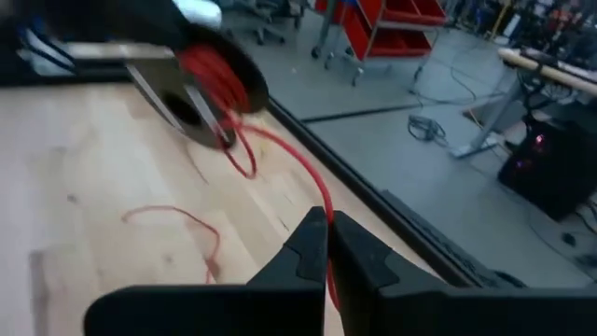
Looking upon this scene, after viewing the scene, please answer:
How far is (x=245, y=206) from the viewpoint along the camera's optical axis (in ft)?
1.210

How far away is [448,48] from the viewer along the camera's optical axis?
4927mm

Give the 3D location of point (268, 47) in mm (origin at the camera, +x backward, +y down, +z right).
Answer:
(-3318, -1355, -347)

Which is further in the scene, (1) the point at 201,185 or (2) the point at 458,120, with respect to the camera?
(2) the point at 458,120

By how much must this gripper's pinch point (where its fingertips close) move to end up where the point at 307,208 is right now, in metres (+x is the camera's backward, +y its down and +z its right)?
(-0.283, 0.031, -0.001)

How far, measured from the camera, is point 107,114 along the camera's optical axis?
451mm

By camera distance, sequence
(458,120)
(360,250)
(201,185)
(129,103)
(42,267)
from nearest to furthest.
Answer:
(360,250) < (42,267) < (201,185) < (129,103) < (458,120)

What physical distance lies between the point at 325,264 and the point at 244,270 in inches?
10.03

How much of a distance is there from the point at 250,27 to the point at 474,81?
2.954 metres

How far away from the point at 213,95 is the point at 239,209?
0.760 feet

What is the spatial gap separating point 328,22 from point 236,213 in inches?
129.89

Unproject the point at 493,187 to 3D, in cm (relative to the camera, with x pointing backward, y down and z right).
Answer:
(-208.3, 11.9, 135.1)

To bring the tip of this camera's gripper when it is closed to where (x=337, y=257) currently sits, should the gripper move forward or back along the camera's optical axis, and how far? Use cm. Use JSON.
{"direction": "back", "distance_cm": 2.0}

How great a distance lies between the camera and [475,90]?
3739mm

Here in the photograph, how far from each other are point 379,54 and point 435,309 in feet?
10.763

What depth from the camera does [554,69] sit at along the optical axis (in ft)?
5.582

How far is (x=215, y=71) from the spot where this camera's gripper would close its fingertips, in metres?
0.097

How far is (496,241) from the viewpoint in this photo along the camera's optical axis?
1626mm

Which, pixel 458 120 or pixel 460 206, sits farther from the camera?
pixel 458 120

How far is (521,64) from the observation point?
70.57 inches

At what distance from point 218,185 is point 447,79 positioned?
13.572ft

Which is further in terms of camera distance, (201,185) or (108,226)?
(201,185)

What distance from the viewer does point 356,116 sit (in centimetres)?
248.2

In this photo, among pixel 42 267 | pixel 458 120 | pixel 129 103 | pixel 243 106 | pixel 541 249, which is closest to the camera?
pixel 243 106

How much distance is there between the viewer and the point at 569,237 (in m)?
1.794

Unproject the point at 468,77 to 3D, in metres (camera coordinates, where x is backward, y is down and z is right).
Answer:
(-4.043, -1.243, 2.283)

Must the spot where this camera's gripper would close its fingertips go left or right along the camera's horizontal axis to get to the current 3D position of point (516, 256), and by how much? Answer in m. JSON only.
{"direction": "right", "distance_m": 1.124}
